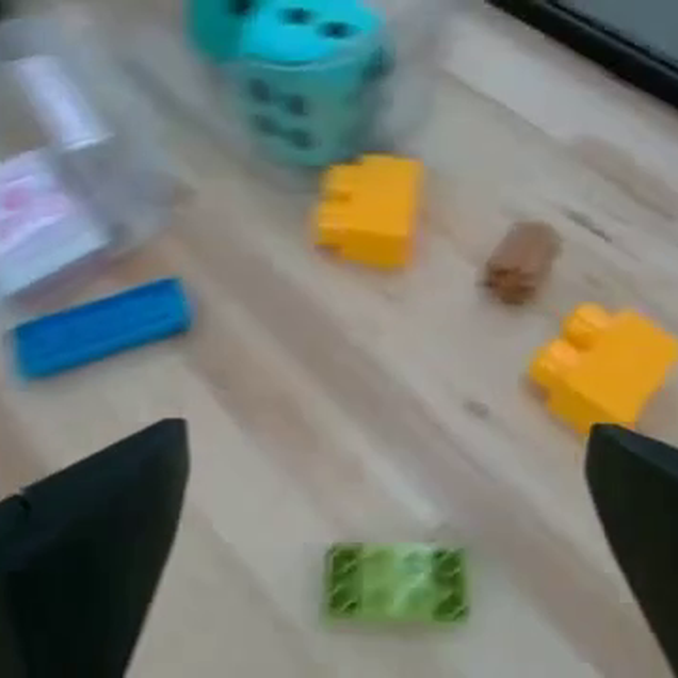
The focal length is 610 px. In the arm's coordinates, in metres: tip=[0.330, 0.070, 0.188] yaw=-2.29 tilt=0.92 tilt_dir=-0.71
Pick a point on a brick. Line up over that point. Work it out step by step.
Brick: at (394, 579)
Spot straight below the gripper: (363, 606)
Gap right in the picture ≈ 0.014 m
Gap up in the picture ≈ 0.011 m
Picture right, in the arm's axes = (cos(yaw), sin(yaw)) = (cos(-2.29), sin(-2.29)) = (-0.659, -0.752)
Picture up, in the arm's axes = (-sin(yaw), cos(yaw)) = (0.752, -0.659)
Move = gap right × picture right + gap up × picture up = 0.014 × (-0.659, -0.752) + 0.011 × (0.752, -0.659) = (-0.001, -0.018) m
Target = tip + move = (0.330, 0.070) + (-0.001, -0.018) = (0.329, 0.052) m
Distance to move = √((-0.001)² + (-0.018)²) = 0.018 m
Lined up before moving (within 0.02 m)? 0.018 < 0.02, so yes
